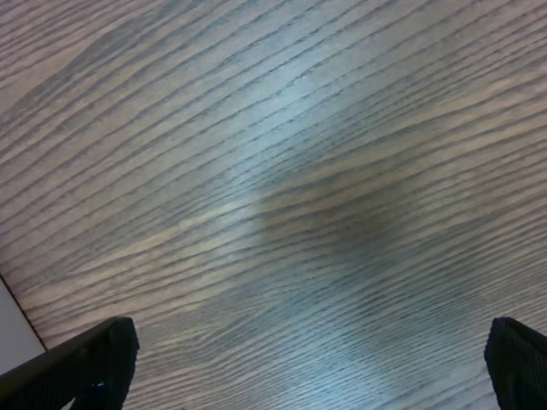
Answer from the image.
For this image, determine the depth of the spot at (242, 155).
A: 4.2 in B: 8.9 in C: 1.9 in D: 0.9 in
B: 8.9 in
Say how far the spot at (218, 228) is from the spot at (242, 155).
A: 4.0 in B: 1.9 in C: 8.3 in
B: 1.9 in
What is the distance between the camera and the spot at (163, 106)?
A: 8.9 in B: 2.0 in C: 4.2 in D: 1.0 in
A: 8.9 in
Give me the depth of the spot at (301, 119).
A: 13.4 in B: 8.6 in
B: 8.6 in
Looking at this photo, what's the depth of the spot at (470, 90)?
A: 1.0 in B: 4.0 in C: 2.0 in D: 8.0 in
D: 8.0 in
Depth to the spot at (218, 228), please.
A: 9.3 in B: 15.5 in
A: 9.3 in
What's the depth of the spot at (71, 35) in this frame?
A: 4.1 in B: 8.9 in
B: 8.9 in
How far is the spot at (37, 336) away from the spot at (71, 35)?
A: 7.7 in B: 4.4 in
A: 7.7 in
